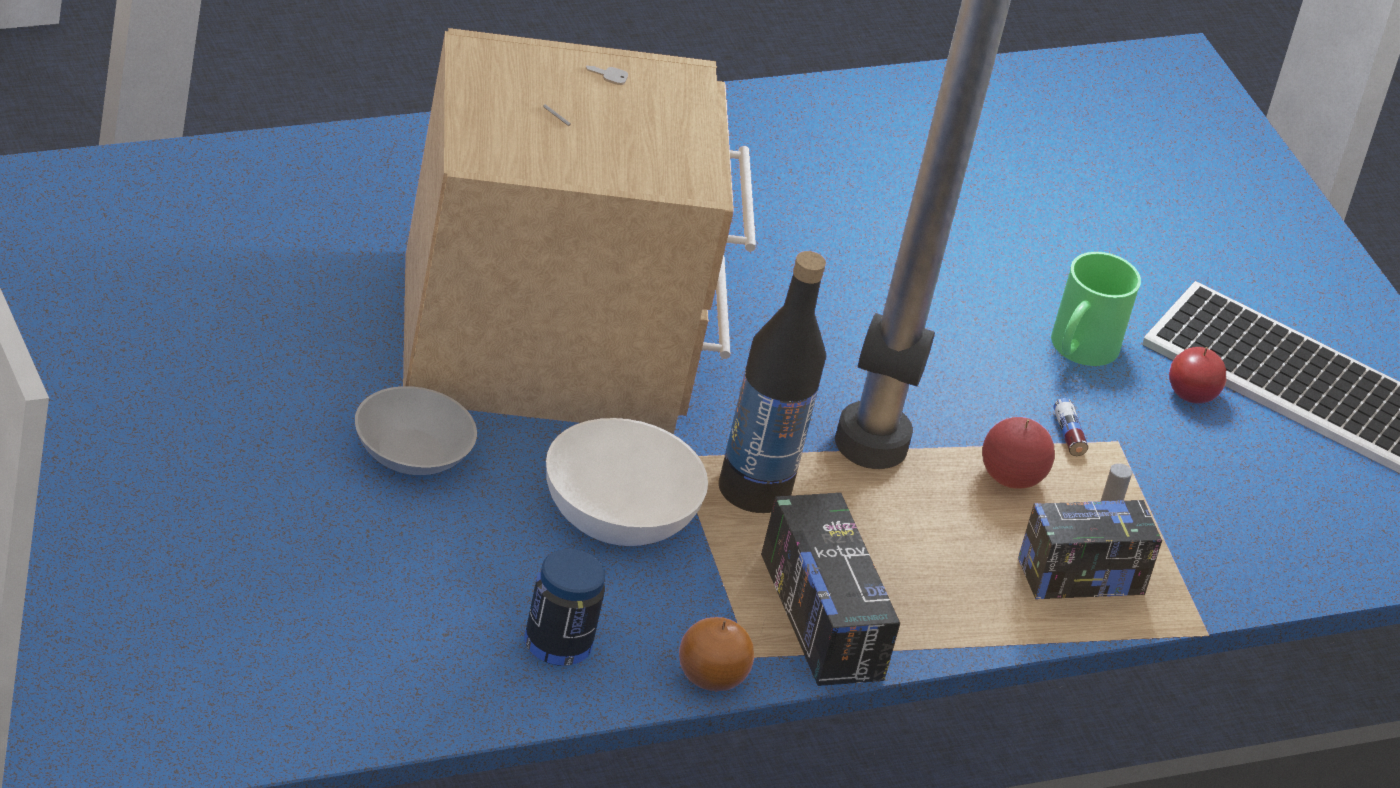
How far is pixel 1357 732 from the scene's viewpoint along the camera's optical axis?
15.014 ft

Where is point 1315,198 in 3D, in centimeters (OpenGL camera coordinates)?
(70.2, 22.3, -550.2)

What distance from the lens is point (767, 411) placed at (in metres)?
4.824

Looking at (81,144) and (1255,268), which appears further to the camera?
(81,144)

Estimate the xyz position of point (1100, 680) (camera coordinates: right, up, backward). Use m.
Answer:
(0.503, -0.360, -6.064)

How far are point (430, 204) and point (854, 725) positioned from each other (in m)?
1.286

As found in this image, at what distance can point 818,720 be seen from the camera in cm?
591.5

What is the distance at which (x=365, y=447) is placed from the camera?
190.31 inches

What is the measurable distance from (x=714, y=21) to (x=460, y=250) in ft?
7.374

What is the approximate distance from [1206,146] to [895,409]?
75.6 cm

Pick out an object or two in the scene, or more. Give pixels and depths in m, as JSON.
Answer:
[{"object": "battery", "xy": [1070, 427], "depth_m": 5.072}, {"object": "bowl", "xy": [415, 429], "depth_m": 4.906}]

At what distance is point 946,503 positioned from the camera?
497.2 centimetres

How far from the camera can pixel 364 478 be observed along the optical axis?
4841mm

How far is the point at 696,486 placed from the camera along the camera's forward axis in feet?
15.939

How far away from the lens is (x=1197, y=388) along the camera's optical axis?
5139 mm

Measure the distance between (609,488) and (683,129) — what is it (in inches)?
14.61

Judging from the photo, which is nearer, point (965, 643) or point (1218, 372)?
point (965, 643)
